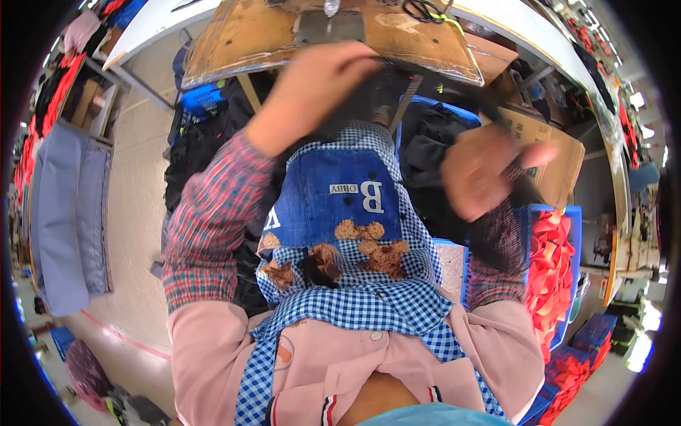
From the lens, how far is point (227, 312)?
19.3 centimetres

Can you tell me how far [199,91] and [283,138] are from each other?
1.002 meters

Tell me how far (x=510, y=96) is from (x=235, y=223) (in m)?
1.538

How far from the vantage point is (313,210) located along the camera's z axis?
1.331 ft

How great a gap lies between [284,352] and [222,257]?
149 millimetres

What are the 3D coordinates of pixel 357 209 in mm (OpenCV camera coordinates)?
(32, -13, 434)

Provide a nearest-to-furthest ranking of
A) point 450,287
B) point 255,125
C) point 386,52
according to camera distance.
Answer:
point 255,125
point 386,52
point 450,287

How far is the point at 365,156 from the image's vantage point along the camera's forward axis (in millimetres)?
411

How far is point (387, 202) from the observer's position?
0.426m

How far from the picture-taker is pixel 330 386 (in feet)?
0.436

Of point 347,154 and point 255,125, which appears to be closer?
point 255,125

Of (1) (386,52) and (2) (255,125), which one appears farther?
(1) (386,52)

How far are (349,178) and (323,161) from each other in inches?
2.42

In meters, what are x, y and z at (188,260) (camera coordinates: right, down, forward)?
(-0.180, 0.053, 0.208)

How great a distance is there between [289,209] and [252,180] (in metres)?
0.221

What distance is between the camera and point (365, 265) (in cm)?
38.2

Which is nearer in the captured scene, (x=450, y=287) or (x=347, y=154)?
(x=347, y=154)

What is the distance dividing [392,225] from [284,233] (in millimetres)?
217

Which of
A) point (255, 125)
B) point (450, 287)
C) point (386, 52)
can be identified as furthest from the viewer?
point (450, 287)

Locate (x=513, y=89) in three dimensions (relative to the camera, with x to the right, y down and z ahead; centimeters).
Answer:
(108.7, -79.8, 87.4)

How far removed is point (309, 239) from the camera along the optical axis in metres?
0.403

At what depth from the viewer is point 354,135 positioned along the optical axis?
41.7cm

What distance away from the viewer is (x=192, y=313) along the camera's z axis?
0.171m
